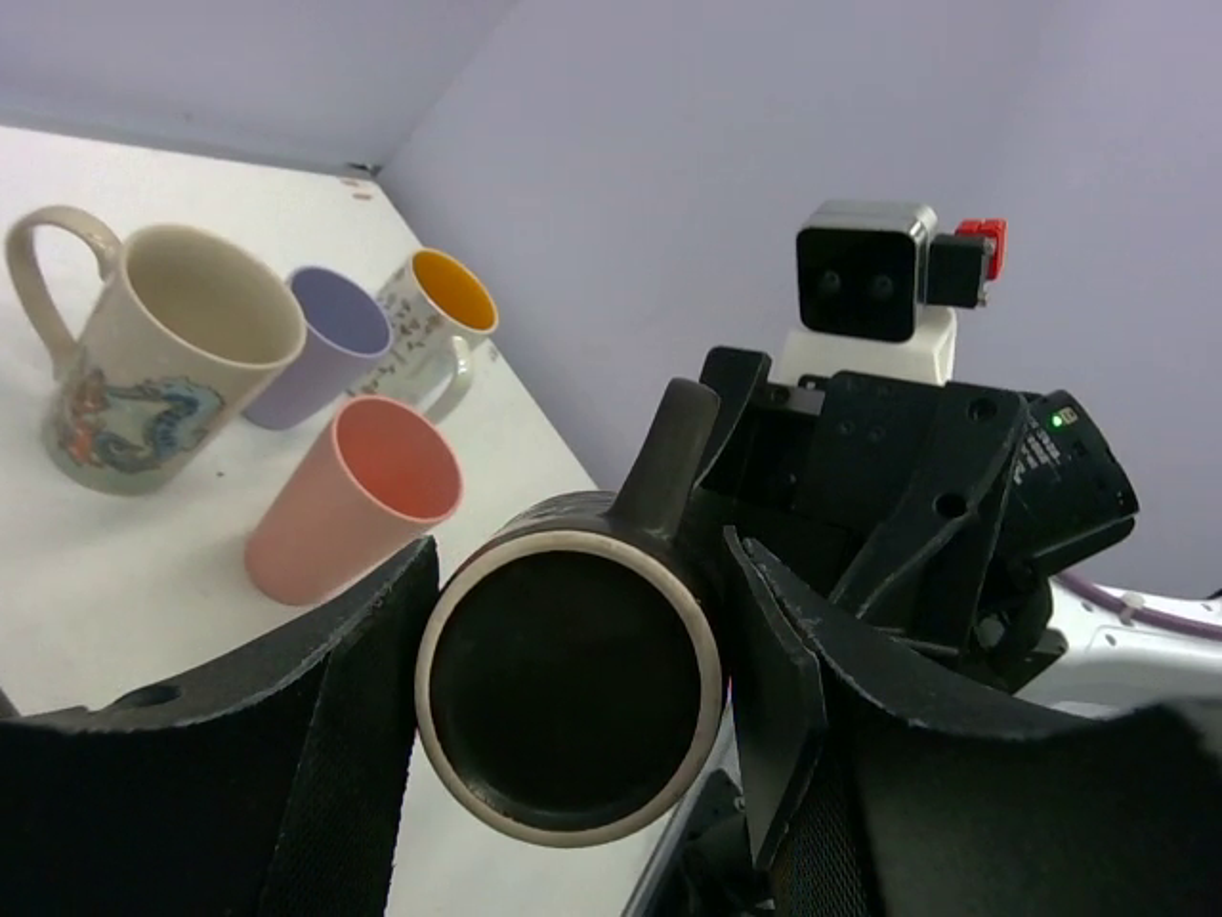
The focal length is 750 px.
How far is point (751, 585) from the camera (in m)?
0.115
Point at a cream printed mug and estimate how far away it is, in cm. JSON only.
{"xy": [144, 365], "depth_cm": 35.4}
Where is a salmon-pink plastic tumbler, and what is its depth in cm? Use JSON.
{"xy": [354, 497], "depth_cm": 39.2}
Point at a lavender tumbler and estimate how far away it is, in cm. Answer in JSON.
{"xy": [327, 344], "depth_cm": 46.9}
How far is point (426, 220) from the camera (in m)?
0.902
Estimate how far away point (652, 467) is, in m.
0.144
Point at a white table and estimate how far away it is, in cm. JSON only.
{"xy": [115, 612], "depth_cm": 38.8}
